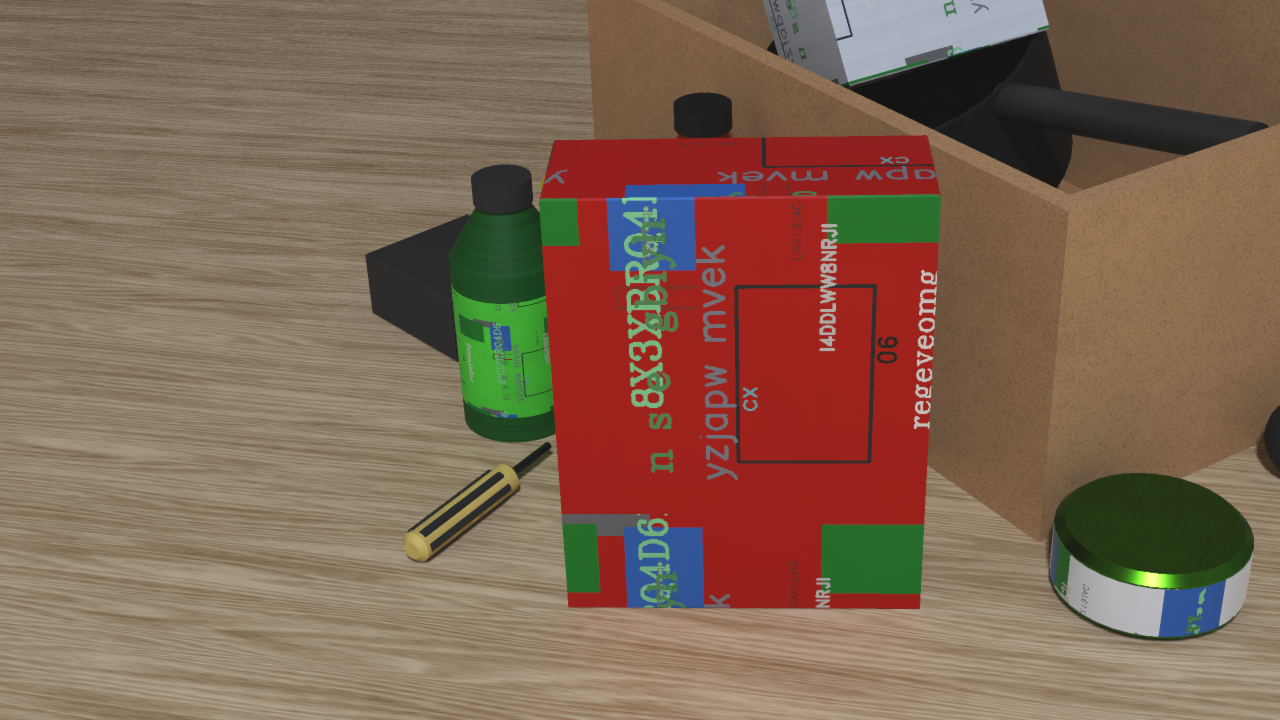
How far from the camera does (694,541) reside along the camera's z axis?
2.550 feet

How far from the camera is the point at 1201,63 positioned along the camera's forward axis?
3.406ft

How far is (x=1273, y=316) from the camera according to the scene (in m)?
0.856

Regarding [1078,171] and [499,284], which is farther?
[1078,171]

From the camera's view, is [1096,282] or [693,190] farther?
[1096,282]

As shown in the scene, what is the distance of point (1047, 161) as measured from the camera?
102.1 centimetres

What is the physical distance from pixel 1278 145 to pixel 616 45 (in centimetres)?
39.1

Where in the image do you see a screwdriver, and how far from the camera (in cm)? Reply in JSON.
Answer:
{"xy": [465, 508], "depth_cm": 84.7}

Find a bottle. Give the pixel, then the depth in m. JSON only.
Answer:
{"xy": [503, 310], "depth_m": 0.883}

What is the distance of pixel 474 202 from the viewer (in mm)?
879

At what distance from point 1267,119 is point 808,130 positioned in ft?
0.971

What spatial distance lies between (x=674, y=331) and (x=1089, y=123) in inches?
12.05

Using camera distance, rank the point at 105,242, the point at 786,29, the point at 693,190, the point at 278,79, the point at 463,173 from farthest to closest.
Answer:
the point at 278,79 → the point at 463,173 → the point at 105,242 → the point at 786,29 → the point at 693,190

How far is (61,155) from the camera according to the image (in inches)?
50.29

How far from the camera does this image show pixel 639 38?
39.76 inches

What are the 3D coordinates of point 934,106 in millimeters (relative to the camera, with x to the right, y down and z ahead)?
(186, -160, 1124)

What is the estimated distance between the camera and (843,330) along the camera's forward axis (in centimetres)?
72.1

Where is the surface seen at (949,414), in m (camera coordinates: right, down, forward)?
(0.150, 0.026, 0.860)

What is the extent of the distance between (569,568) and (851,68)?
0.324 metres
